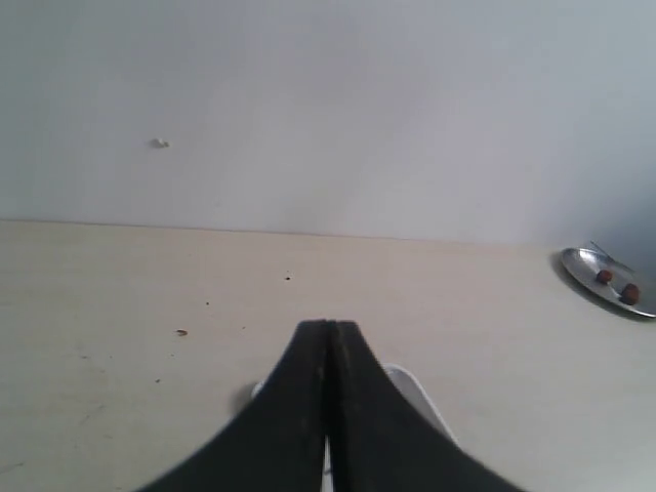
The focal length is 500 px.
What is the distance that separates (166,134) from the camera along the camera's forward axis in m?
0.62

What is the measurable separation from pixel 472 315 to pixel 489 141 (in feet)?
0.90

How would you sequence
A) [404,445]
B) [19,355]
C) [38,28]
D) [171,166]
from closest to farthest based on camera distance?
[404,445] < [19,355] < [38,28] < [171,166]

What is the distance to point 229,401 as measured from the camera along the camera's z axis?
483 mm

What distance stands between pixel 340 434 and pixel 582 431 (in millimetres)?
615

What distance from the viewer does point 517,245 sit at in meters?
0.97

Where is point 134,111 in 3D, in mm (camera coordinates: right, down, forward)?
(-223, -130, 592)

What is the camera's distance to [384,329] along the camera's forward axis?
0.64 metres

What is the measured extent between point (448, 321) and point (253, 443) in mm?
661

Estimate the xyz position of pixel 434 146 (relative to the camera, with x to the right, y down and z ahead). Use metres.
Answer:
(0.164, -0.116, 0.767)

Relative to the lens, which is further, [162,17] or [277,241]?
[277,241]

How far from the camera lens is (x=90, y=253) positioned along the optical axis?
0.61 m

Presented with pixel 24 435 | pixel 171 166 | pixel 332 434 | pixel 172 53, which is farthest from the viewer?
pixel 171 166

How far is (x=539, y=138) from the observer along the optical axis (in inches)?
32.51

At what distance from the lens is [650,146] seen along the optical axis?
0.92m

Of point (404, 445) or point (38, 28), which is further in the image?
point (38, 28)

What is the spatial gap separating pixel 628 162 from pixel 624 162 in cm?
1.0

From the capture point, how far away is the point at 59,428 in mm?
413

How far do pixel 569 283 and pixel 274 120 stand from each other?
603 millimetres

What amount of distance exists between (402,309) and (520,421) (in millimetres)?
196

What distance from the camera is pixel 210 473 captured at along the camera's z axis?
60 millimetres

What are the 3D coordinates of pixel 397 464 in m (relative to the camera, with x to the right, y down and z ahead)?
(0.009, 0.031, 0.064)

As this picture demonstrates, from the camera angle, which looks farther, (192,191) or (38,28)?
(192,191)
